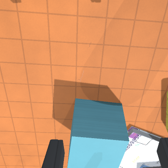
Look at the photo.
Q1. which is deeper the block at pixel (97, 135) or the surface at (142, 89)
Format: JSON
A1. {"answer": "surface at (142, 89)"}

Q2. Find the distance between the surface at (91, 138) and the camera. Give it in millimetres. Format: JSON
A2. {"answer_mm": 184}

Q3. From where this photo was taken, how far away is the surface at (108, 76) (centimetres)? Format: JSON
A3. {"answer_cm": 20.9}

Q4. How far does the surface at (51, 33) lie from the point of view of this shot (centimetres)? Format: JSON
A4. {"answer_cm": 18.4}

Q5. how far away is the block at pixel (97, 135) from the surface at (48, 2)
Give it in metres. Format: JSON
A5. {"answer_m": 0.126}

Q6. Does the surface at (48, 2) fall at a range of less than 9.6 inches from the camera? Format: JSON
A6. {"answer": true}

